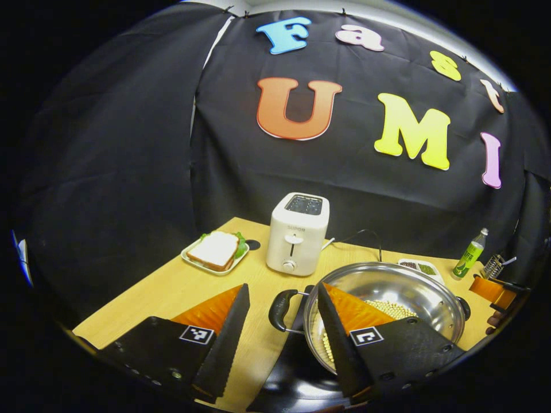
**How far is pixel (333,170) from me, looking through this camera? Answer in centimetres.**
59.0 centimetres

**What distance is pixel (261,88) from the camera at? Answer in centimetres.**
55.1 centimetres

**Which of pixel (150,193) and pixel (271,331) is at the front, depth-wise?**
pixel (271,331)

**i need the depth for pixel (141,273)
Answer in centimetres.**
53.8 centimetres

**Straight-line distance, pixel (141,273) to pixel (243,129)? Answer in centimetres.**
74.7 centimetres

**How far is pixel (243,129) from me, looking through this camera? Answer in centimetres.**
60.4 centimetres

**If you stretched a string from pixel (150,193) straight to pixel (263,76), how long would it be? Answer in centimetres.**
64.6 centimetres

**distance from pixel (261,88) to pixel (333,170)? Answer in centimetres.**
44.9 centimetres

